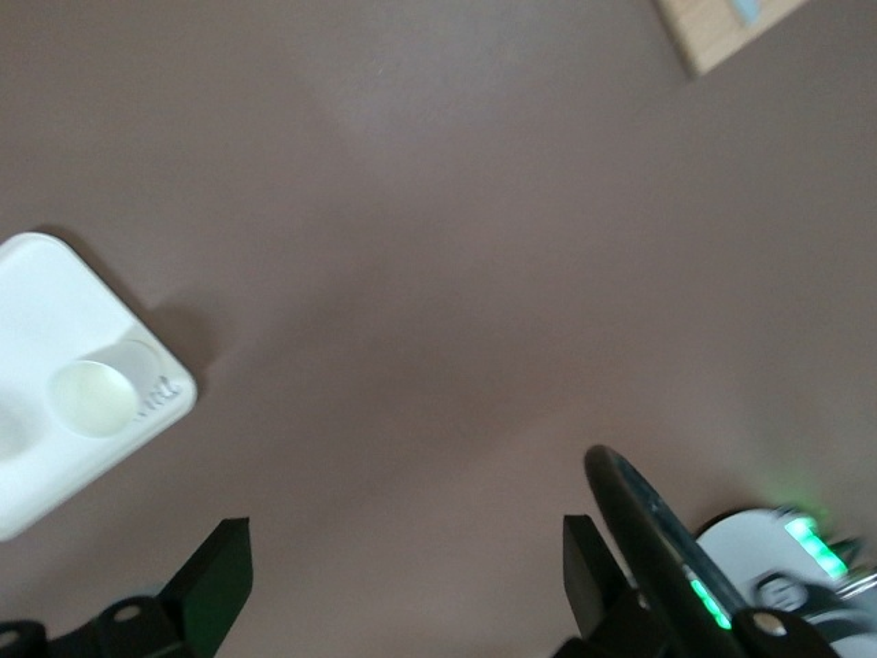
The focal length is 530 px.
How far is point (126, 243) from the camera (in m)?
0.496
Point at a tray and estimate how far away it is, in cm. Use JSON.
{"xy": [41, 468], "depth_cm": 55.6}
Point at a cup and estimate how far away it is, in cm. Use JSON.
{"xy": [96, 395], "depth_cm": 50.5}
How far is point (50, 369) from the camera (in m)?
0.524
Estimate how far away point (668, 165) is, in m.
0.521
